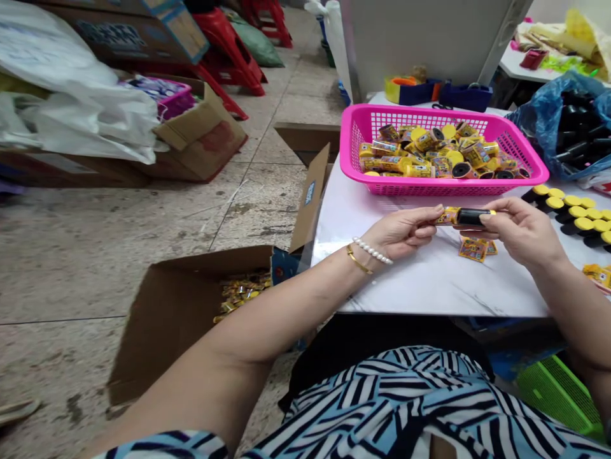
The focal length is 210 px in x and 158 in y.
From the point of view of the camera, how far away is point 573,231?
21.3 cm

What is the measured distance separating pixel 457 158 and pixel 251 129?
179.1 cm

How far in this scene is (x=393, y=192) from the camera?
1.118 ft

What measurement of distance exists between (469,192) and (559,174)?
0.712ft

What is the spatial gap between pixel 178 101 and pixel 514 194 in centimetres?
151.2

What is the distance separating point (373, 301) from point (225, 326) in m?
0.159

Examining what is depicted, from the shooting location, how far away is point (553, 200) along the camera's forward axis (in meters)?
0.223

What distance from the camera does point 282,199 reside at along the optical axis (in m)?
1.375

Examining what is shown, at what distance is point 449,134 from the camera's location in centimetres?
33.4

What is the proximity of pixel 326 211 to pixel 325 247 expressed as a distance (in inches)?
3.40

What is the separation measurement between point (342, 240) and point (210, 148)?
4.364 feet

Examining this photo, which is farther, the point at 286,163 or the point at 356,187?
the point at 286,163

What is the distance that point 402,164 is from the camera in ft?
0.967

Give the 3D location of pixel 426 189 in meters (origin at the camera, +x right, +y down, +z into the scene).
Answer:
(0.188, -0.092, 0.309)

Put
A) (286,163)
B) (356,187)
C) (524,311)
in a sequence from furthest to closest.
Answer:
(286,163)
(356,187)
(524,311)

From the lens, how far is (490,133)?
32.5cm

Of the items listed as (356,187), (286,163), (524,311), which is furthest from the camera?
(286,163)

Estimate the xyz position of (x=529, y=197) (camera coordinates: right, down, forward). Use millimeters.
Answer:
(429, -91, 275)

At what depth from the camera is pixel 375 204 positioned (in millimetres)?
365

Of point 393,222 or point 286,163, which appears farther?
point 286,163

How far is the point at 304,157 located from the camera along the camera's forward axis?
43.39 inches

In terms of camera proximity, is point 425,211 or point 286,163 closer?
point 425,211

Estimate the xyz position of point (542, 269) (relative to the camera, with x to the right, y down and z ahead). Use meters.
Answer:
(0.245, 0.063, 0.143)
